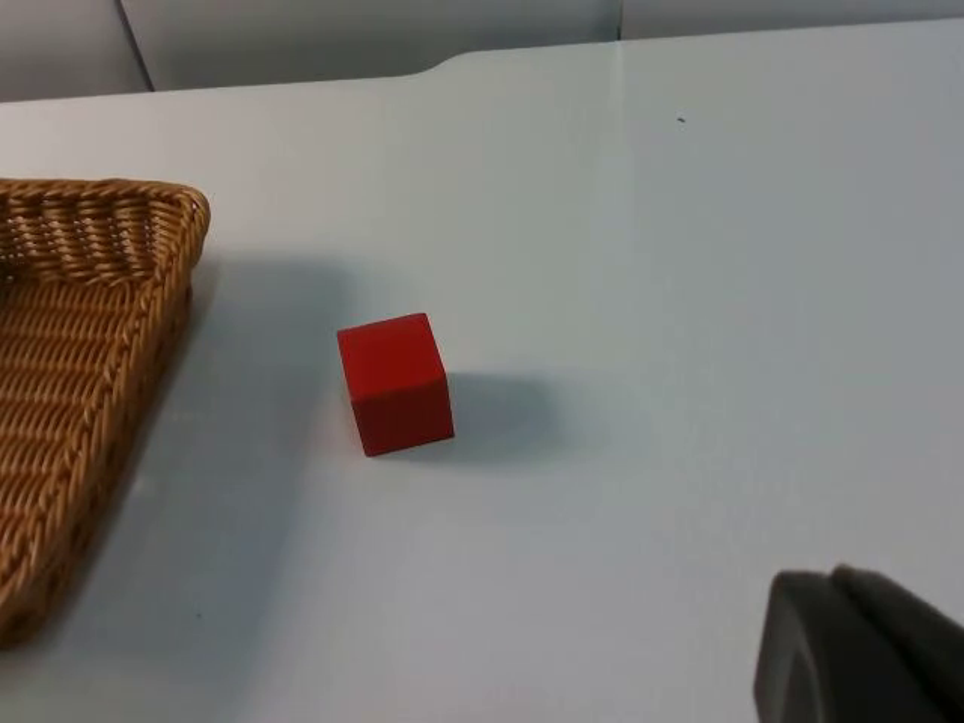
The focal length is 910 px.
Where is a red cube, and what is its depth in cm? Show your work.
Pixel: (389, 357)
Edges: (383, 322), (411, 445)
Apparent size = √((411 − 383)² + (445 − 322)²) = 126 px
Real size ≈ 6.7 cm
Depth = focal length × real size ÷ apparent size = 910 × 6.7 ÷ 126 = 48.4 cm
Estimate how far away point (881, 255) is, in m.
0.573
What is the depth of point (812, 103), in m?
0.685
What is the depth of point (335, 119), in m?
0.708
